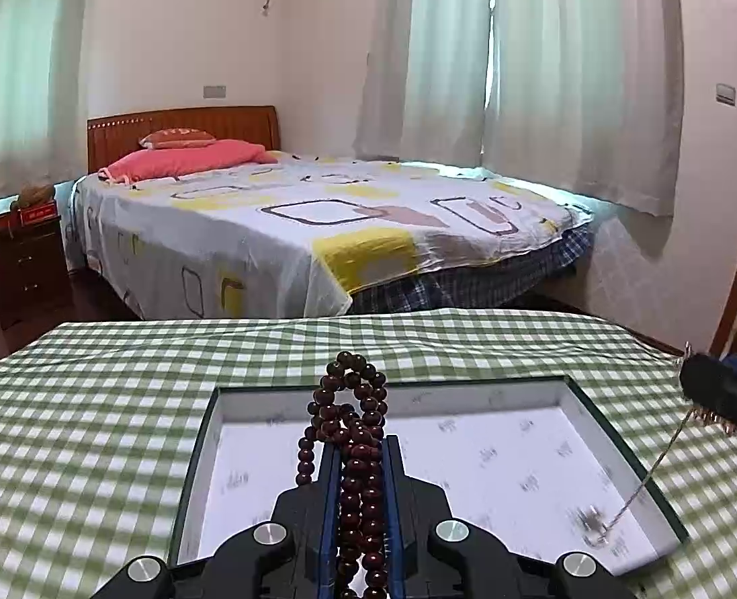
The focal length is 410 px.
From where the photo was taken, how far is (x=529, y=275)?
4.116ft

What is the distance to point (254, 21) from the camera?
2.435 metres

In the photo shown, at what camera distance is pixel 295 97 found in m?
2.653

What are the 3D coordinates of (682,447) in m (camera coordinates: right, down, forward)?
(0.332, 0.142, 0.318)

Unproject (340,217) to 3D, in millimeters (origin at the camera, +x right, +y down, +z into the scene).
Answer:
(-54, -165, 815)

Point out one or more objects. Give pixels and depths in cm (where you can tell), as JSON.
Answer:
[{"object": "bead string", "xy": [356, 439]}, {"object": "tray", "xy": [611, 432], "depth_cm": 29.5}]

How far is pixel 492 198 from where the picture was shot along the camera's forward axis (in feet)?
4.457

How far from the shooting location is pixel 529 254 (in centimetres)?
118.3

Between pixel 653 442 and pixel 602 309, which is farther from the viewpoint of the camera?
pixel 602 309

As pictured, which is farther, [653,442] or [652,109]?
[652,109]

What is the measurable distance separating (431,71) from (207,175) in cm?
119.2

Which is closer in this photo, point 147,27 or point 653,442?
point 653,442

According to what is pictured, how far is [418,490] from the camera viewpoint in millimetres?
89

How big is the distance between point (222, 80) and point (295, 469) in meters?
2.891

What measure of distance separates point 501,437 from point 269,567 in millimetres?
315

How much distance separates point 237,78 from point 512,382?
9.596ft

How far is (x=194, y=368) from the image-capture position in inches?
16.26

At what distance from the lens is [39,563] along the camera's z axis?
17.0cm
